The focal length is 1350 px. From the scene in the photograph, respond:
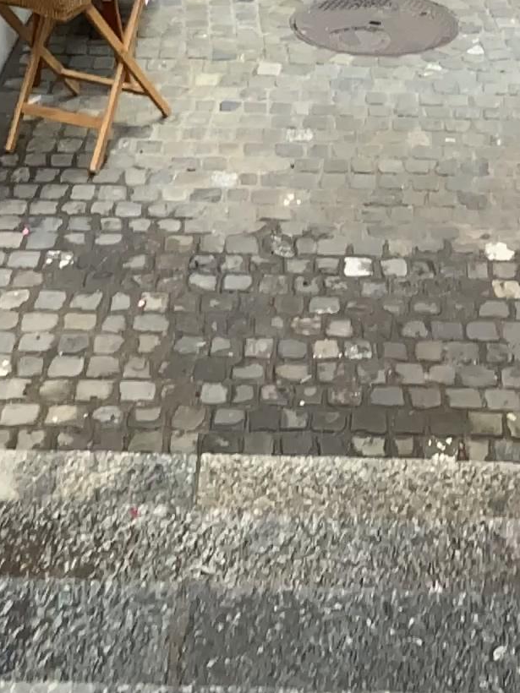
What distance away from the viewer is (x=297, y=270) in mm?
4190

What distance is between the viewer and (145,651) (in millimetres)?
2383

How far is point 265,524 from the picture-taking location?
3002 millimetres

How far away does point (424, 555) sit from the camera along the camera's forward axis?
2.83 m

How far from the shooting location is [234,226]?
437 cm

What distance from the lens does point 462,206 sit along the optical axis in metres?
4.44

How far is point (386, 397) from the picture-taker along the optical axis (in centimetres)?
369
